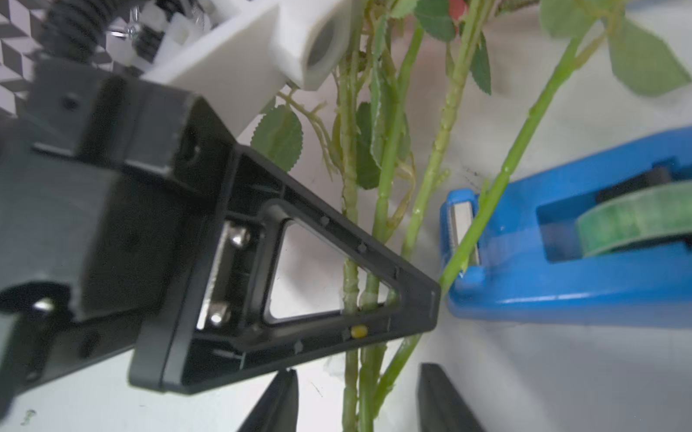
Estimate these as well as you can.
The estimated distance from point <661, 327> to the blue tape dispenser at pixel <580, 279> is 4.6 centimetres.
Of the two, point <661, 327> and point <270, 366>, the farther is point <661, 327>.
Relative to the camera, the blue tape dispenser at pixel <580, 279> sits at a depth of 10.6 centimetres.
Point <502, 185> appears at a camera distance of 12.0 centimetres.
Of point <325, 209> and point <159, 105>, the more remote from the camera is point <325, 209>.
